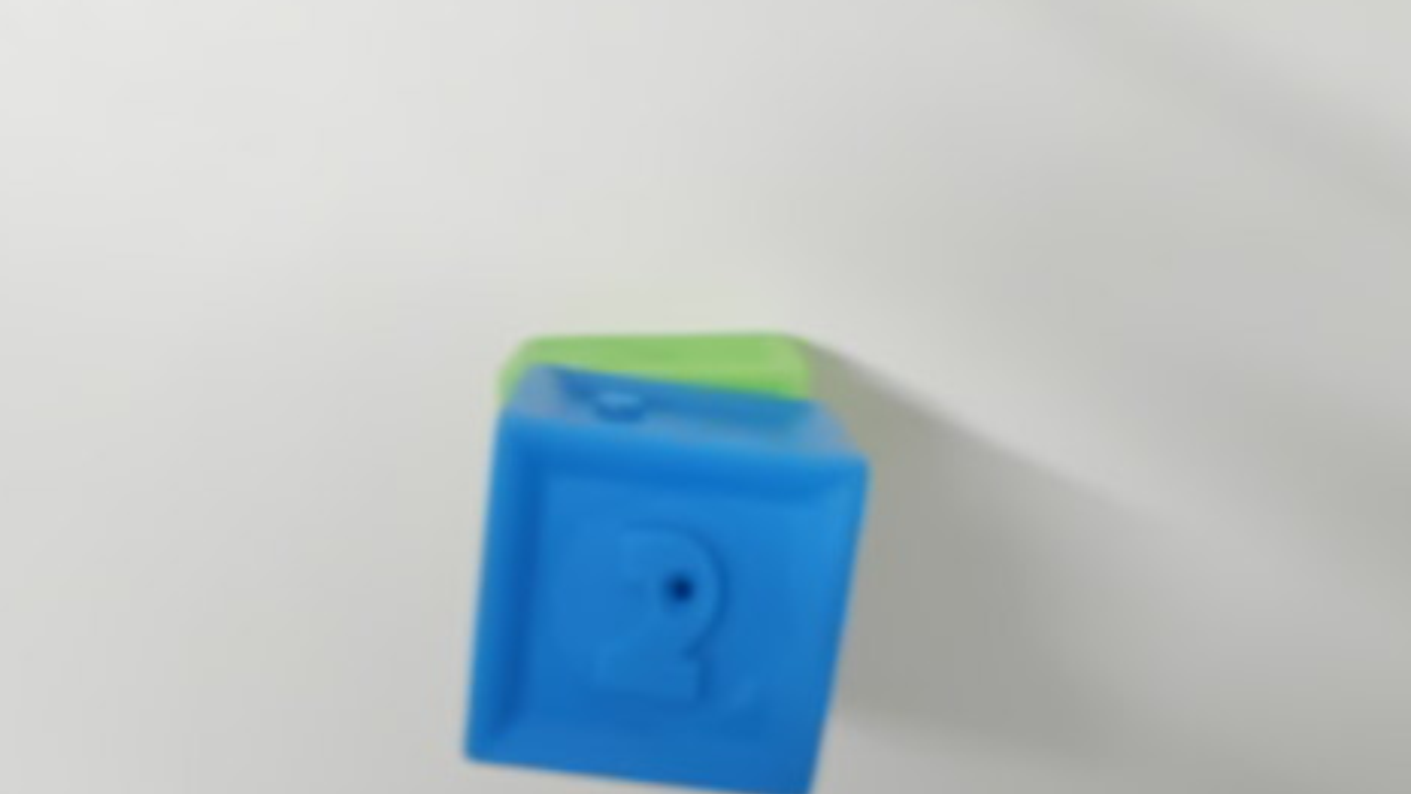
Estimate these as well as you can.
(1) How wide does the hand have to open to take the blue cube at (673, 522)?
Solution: 5.2cm
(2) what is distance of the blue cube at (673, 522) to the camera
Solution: 21.9cm
